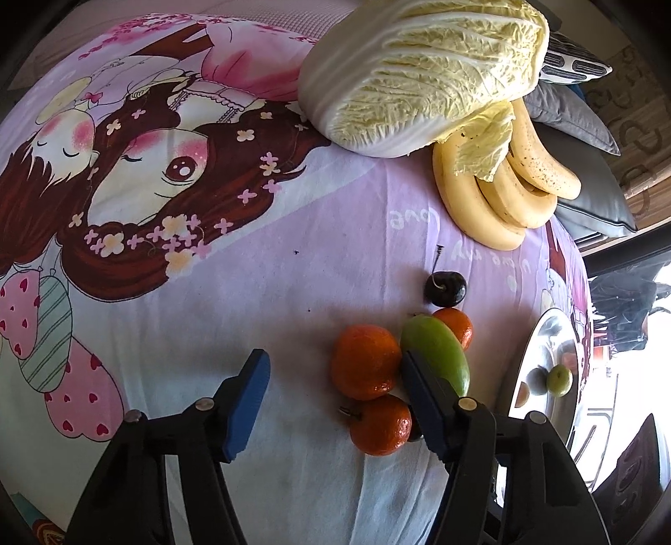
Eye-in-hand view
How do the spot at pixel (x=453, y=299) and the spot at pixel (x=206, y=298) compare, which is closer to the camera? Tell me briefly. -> The nearer one is the spot at pixel (x=206, y=298).
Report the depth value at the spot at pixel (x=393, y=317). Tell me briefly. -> 16.1cm or so.
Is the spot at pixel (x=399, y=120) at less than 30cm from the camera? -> yep
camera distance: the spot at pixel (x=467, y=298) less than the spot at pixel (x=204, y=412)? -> nope
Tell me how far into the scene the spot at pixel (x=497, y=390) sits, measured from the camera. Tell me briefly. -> Somewhere near 18.7cm.
